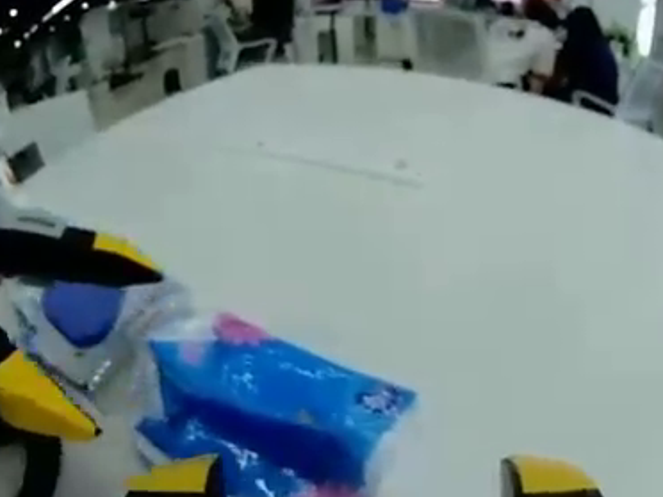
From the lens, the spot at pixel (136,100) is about 167.4 in away.
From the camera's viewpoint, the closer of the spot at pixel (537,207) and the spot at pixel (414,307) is the spot at pixel (414,307).
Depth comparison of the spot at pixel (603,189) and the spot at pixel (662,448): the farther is the spot at pixel (603,189).
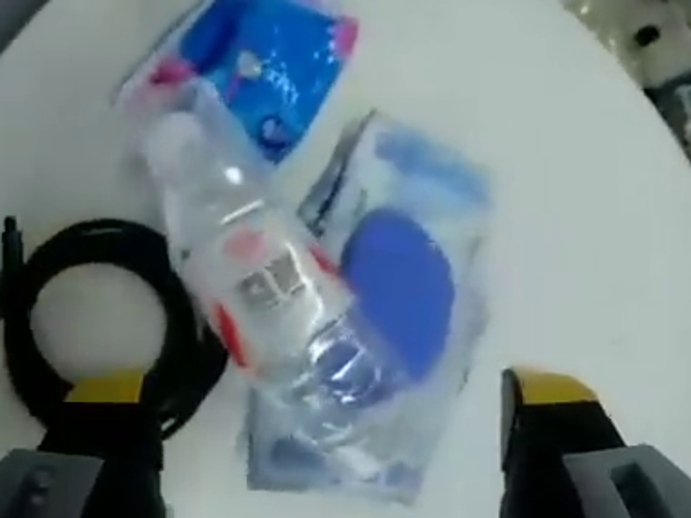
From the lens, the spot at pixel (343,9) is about 9.9 in away.
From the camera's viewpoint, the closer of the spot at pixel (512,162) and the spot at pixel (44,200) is the spot at pixel (44,200).
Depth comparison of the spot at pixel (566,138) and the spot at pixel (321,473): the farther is the spot at pixel (566,138).
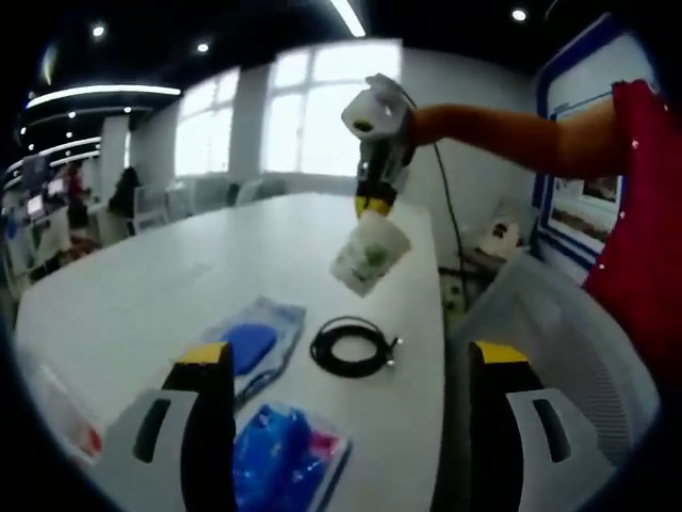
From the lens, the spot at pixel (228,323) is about 12.5 in away.
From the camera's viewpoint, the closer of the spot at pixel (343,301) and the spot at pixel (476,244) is the spot at pixel (343,301).
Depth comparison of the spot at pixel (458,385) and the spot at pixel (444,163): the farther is the spot at pixel (444,163).
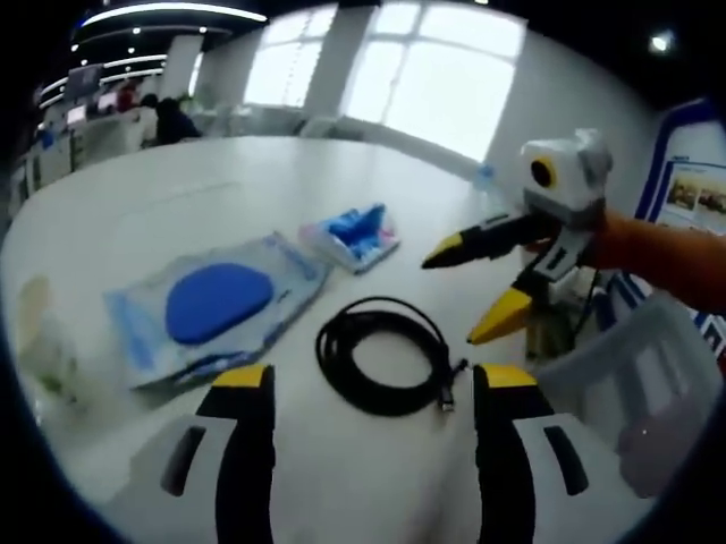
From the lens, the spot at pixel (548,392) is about 6.7 in away.
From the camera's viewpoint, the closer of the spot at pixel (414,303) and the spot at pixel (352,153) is the spot at pixel (414,303).
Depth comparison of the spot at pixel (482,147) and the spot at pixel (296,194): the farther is the spot at pixel (482,147).
